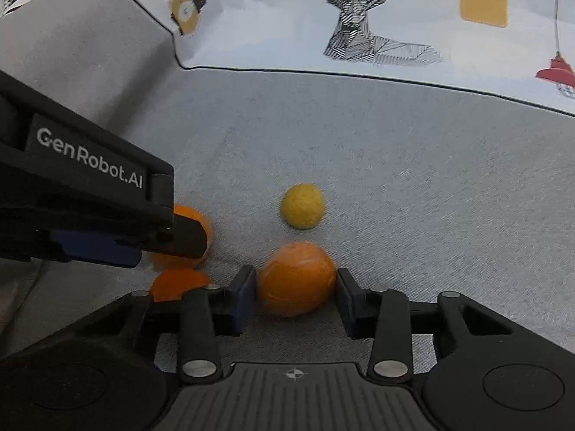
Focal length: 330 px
**Question:** How broad is the yellow fruit seen at column 302, row 207? Tell me briefly.
**Answer:** 2.6 centimetres

**Question:** Distance of the yellow fruit seen at column 302, row 207 relative to the plastic-wrapped orange seen at column 162, row 263? Answer in a sentence.
**Answer:** It comes to 8.8 centimetres.

